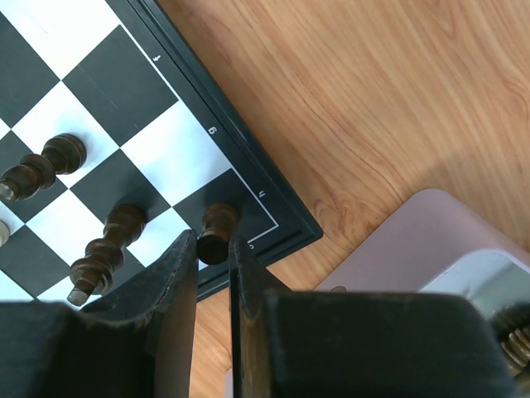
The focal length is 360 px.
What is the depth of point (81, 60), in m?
0.141
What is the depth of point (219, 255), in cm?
13.9
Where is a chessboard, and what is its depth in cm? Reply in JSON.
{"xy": [20, 72], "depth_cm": 14.5}
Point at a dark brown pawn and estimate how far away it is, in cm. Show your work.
Position in the image: (30, 177)
Endpoints: (30, 154), (50, 185)
Size in the image = √((50 - 30)² + (185 - 154)²) = 37 px
Physical size ≈ 1.4 cm
Distance from the camera = focal length · physical size / size in the image = 360 · 1.4 / 37 = 13.6 cm
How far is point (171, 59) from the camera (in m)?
0.137
